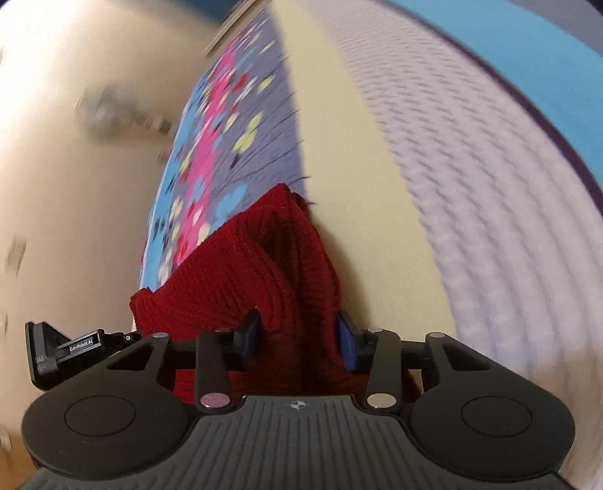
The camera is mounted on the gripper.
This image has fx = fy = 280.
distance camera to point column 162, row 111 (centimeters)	170
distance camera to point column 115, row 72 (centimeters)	132
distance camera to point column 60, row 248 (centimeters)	110
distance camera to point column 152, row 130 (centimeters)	174
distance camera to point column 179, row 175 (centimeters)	68
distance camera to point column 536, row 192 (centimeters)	11
